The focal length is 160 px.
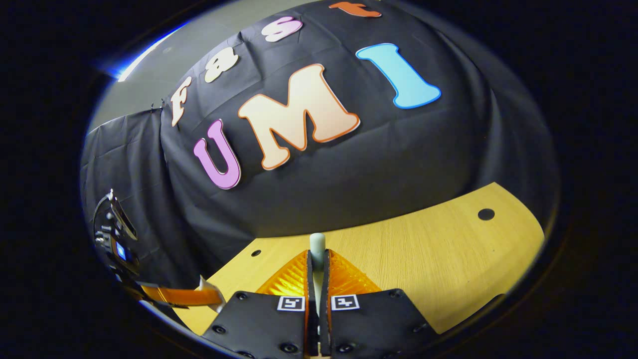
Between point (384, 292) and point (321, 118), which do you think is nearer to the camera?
point (384, 292)

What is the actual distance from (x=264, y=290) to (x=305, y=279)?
29 millimetres

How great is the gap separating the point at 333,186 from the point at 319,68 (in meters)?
0.485

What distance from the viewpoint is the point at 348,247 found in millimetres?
447

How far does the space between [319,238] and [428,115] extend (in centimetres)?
48.6

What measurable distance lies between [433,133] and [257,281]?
76.3 centimetres

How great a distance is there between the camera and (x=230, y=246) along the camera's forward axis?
30.69 inches

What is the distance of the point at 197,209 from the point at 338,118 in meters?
0.976

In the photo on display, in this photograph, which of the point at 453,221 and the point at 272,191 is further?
the point at 272,191

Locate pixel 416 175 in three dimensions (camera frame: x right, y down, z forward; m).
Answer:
(0.299, -0.028, 0.429)

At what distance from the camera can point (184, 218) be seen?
0.808 m

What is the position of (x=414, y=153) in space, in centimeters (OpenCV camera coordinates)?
(28.4, -10.2, 41.1)

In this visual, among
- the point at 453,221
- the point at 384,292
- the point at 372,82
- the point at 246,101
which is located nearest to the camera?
the point at 384,292

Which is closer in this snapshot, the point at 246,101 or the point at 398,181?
the point at 398,181

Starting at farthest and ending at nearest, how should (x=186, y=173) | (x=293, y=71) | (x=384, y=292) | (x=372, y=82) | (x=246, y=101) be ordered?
(x=186, y=173) > (x=246, y=101) > (x=293, y=71) > (x=372, y=82) > (x=384, y=292)

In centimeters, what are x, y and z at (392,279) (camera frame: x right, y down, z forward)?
(15.1, 22.5, 25.0)

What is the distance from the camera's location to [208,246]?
0.837 m

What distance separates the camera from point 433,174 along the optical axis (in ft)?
1.331

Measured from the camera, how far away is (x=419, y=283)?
19.9 centimetres

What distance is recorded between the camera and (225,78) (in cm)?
49.2

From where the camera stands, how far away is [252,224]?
718mm

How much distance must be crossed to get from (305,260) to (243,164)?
0.607 meters

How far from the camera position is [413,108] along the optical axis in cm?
36.8
